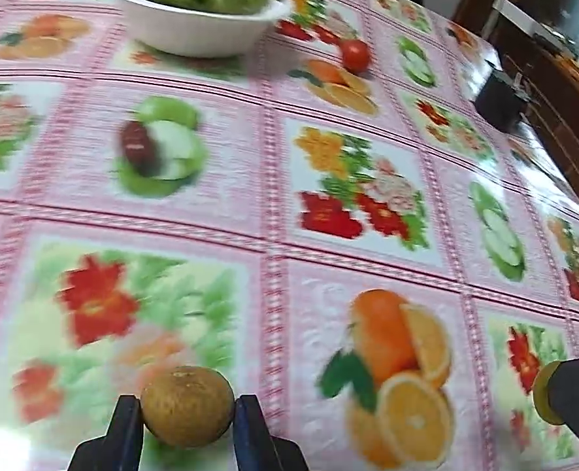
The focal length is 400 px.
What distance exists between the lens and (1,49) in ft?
0.776

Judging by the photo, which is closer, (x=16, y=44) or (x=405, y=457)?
(x=405, y=457)

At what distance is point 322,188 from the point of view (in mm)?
238

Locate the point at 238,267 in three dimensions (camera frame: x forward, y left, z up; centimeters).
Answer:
(18.3, 2.3, -1.5)

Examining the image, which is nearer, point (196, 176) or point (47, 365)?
point (47, 365)

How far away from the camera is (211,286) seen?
0.172 m

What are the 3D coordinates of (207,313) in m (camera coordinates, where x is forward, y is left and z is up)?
(0.163, 0.034, -0.032)

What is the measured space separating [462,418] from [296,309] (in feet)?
0.343

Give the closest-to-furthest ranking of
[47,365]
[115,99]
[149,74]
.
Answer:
[47,365], [115,99], [149,74]

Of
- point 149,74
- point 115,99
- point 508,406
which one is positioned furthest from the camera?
point 149,74

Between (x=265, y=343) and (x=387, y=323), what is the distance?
0.219 ft

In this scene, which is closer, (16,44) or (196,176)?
(196,176)

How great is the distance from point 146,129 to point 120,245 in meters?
0.068

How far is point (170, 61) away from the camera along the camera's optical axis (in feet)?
0.897

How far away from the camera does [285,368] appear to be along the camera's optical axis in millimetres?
161

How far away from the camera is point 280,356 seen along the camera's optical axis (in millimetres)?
163

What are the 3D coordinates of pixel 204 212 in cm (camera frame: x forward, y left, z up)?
(19.6, 4.1, 1.2)

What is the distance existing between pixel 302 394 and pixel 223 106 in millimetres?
184

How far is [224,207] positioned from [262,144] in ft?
0.196

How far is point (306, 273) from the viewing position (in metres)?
0.195

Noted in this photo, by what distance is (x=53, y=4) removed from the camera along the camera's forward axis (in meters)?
0.290

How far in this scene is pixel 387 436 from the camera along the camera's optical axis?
0.158 m

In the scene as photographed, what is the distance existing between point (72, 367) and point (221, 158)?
139 millimetres
